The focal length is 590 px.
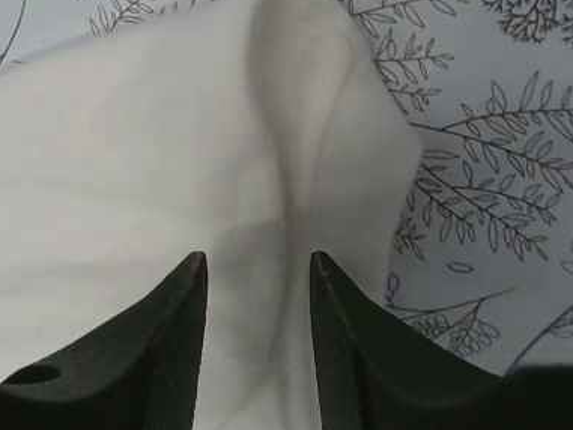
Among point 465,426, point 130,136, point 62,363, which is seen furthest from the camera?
point 130,136

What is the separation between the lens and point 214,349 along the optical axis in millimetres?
172

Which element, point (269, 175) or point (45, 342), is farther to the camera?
point (45, 342)

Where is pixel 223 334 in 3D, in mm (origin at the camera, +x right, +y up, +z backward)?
(-18, -34, -170)

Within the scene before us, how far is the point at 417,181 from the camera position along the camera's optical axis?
5.69 inches

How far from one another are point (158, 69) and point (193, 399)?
0.09 metres

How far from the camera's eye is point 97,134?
0.559 ft

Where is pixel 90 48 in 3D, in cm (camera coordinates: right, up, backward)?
(-5.6, 4.7, -16.3)

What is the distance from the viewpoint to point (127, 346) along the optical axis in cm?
8.6

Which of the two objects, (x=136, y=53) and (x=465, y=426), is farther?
(x=136, y=53)

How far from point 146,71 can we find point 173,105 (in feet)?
0.04

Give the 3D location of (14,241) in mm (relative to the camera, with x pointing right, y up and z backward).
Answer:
(-91, -9, -193)

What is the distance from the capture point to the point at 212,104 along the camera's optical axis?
0.504ft

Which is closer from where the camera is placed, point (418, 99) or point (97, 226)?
point (418, 99)

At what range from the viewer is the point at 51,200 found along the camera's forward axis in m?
0.18

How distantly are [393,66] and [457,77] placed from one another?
15 mm

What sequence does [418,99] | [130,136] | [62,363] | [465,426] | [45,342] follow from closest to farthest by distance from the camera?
[465,426] < [62,363] < [418,99] < [130,136] < [45,342]

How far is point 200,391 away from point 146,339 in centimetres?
9.5

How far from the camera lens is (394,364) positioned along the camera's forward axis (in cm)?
8.0

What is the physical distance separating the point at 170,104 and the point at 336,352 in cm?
9.1

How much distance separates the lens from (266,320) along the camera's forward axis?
16.6 cm

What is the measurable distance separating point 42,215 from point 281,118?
0.292 ft

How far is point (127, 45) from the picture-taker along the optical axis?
0.16 meters
